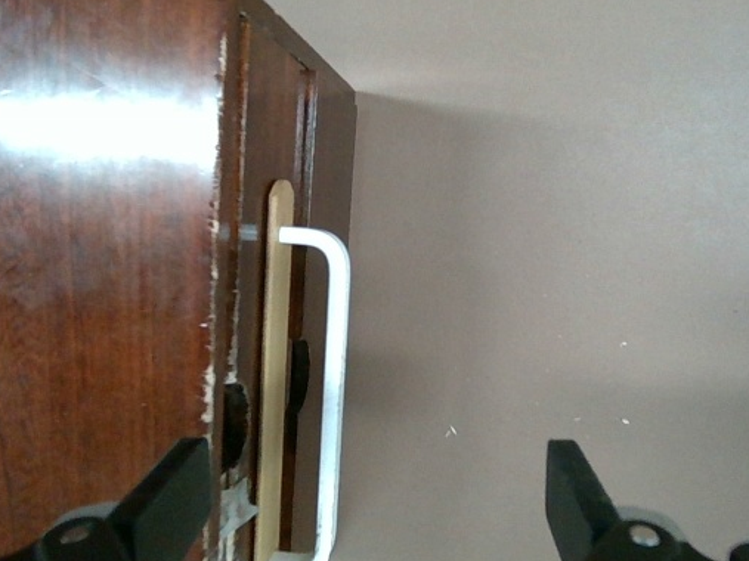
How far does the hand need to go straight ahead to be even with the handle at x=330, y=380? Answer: 9.5 centimetres.
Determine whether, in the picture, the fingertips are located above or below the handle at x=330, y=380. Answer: Below.
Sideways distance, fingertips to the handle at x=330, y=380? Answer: 2.8 centimetres to the left.
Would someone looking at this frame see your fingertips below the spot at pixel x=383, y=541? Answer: No.
